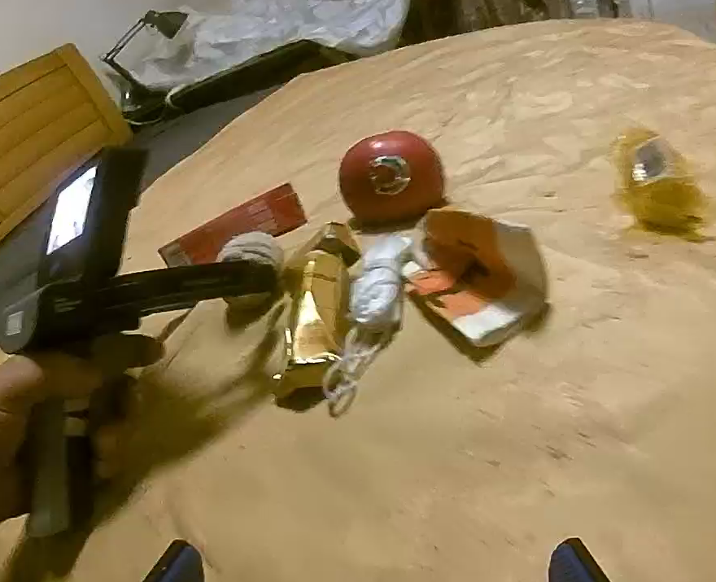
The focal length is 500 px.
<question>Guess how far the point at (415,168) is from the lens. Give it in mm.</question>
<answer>355 mm</answer>
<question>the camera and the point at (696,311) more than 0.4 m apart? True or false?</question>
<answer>False</answer>
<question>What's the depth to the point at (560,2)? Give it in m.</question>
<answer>1.841 m</answer>
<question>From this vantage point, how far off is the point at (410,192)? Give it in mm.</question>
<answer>358 mm</answer>
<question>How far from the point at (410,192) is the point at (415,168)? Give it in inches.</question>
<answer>0.7 in</answer>
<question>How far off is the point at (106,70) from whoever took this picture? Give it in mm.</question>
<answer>1721 mm</answer>
